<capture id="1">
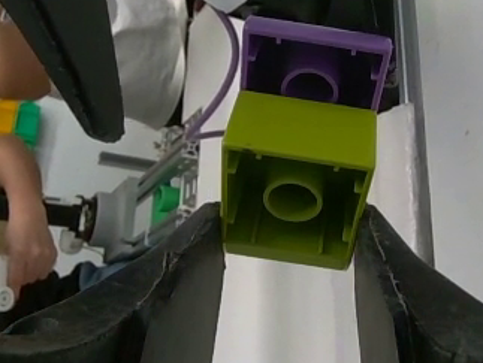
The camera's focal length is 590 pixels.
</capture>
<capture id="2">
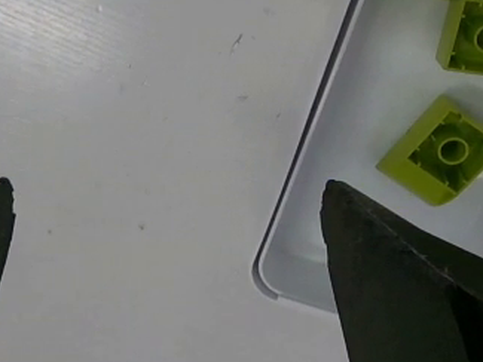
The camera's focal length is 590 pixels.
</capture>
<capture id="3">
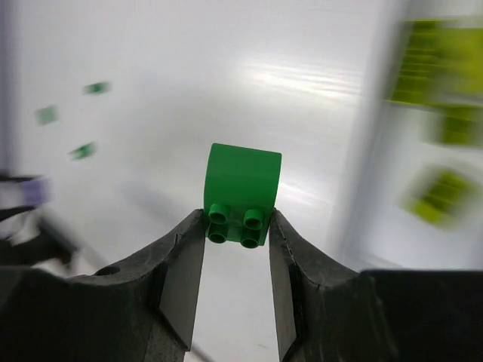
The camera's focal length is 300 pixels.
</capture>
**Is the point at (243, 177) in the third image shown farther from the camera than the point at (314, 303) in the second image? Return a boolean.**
false

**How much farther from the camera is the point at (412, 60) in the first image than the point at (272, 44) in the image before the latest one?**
221 mm

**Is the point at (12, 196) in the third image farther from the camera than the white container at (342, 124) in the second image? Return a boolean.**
true

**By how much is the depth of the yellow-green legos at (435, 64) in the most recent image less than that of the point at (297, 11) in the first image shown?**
244 mm

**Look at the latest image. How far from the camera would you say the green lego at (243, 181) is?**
around 130 mm

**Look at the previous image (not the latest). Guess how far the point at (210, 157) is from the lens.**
around 314 mm

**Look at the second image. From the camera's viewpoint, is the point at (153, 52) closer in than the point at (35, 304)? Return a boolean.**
true

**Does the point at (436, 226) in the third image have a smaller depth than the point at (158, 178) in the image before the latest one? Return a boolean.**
true

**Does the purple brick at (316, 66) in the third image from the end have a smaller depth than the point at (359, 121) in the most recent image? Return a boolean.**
true

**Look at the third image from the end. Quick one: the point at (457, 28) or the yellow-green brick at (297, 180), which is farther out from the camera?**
the point at (457, 28)

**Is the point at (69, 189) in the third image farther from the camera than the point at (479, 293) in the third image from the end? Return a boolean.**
true

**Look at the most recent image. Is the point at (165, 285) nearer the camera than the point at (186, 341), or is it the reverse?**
the point at (165, 285)

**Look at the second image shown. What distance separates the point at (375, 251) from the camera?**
around 110 mm

